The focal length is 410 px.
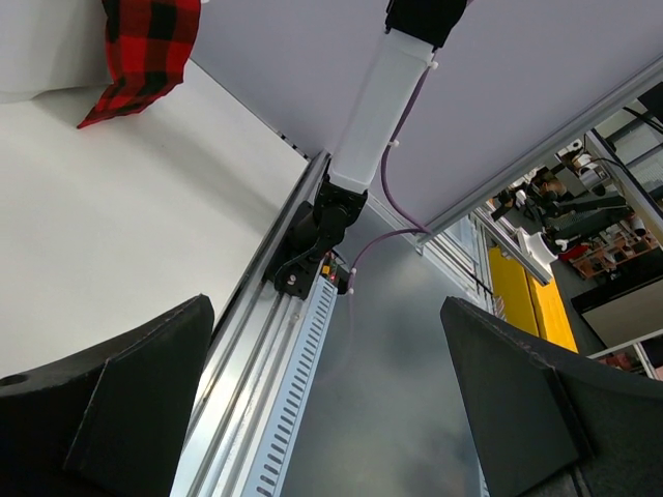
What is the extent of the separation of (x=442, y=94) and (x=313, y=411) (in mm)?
600

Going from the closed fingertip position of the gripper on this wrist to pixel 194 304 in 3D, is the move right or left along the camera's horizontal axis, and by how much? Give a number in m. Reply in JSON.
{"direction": "left", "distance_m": 0.043}

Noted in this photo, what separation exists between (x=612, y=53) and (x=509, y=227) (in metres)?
0.832

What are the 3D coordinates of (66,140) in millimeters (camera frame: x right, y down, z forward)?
(-308, -130, 462)

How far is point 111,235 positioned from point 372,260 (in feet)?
1.492

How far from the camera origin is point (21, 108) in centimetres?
44.7

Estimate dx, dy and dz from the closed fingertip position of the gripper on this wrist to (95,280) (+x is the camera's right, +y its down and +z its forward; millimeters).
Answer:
(-235, 8, 250)

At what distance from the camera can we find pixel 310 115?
0.827 meters

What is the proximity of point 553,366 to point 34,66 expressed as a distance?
0.532m

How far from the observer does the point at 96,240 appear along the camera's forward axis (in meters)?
0.422

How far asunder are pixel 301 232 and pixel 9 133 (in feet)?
1.168

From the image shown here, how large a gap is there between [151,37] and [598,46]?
0.680 meters

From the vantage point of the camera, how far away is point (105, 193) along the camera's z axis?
45.9 cm

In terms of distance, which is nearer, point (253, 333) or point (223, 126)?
point (253, 333)

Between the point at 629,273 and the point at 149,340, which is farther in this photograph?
the point at 629,273

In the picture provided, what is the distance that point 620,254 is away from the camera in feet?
16.800

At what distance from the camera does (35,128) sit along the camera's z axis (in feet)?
1.458

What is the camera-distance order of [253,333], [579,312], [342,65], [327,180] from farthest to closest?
[579,312] > [342,65] > [327,180] > [253,333]

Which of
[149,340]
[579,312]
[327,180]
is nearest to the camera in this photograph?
[149,340]

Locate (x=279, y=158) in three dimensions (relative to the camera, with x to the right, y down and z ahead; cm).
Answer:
(-9.9, -17.1, 74.2)

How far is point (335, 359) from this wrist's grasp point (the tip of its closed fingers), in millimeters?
429

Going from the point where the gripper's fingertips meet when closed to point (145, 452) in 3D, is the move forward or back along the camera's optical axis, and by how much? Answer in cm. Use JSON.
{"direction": "back", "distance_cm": 5.3}

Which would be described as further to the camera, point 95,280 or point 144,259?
point 144,259

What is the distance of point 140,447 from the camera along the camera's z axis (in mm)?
93

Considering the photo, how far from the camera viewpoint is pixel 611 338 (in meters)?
4.314

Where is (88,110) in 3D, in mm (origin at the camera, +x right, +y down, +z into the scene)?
(-311, -181, 508)

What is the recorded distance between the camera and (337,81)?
0.775 meters
